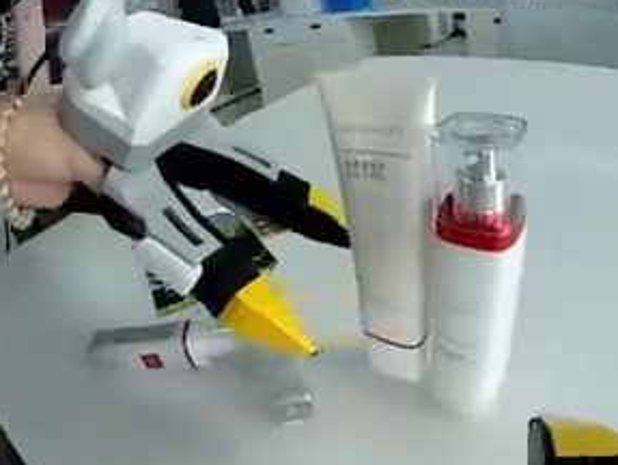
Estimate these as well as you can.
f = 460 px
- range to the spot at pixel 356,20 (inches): 102.5
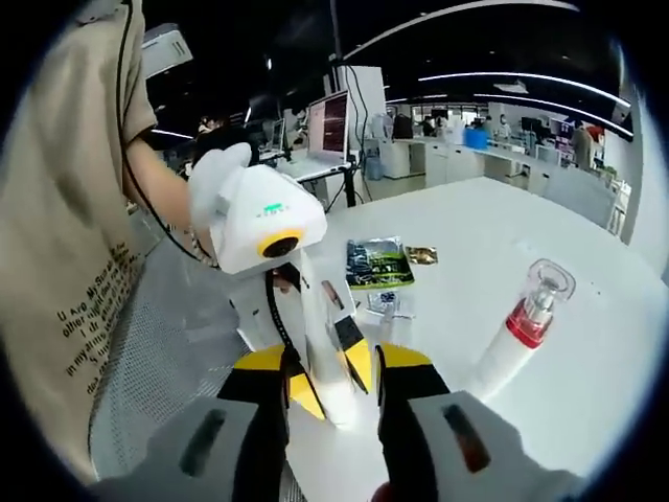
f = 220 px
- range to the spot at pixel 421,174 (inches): 139.7
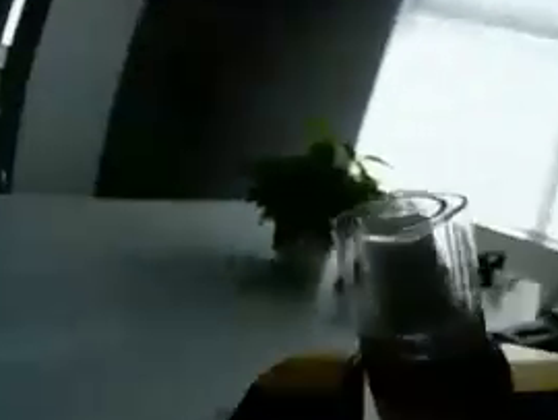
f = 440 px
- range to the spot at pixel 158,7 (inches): 112.9
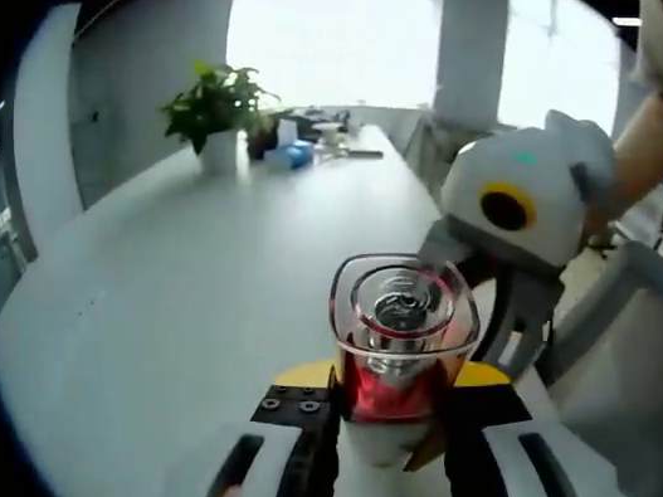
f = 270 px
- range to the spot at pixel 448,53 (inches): 59.7
